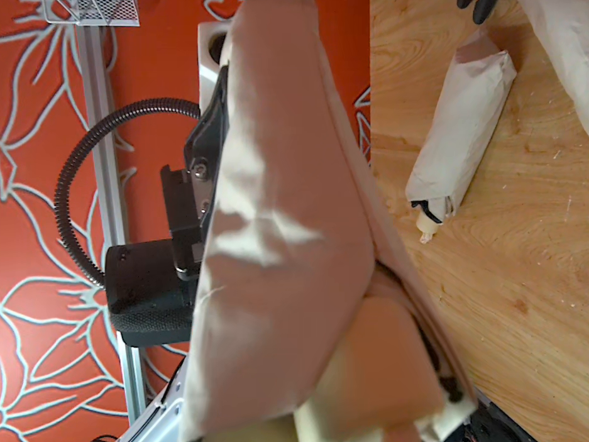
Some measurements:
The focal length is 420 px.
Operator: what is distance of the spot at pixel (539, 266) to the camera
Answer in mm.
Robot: Roughly 380 millimetres
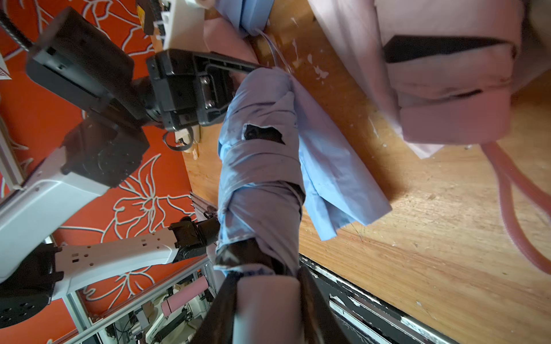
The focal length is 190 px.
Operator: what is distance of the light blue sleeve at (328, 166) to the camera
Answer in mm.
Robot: Roughly 180 millimetres
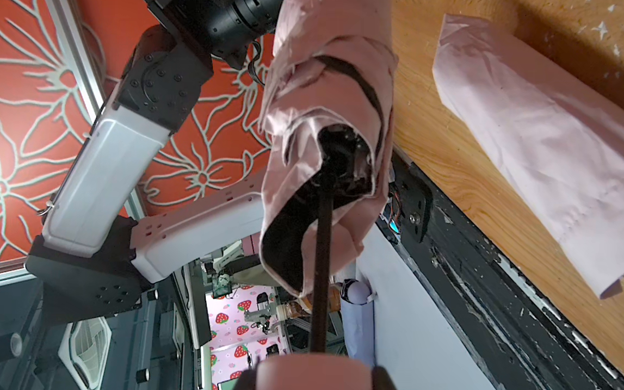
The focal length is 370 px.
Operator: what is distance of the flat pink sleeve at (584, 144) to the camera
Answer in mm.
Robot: Roughly 173 millimetres
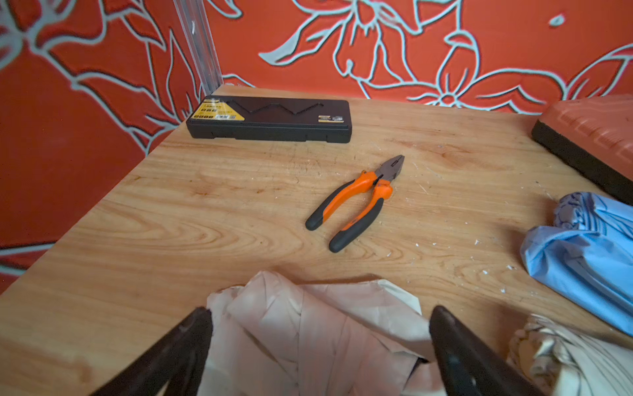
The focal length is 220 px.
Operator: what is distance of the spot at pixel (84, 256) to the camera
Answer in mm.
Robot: Roughly 212 millimetres
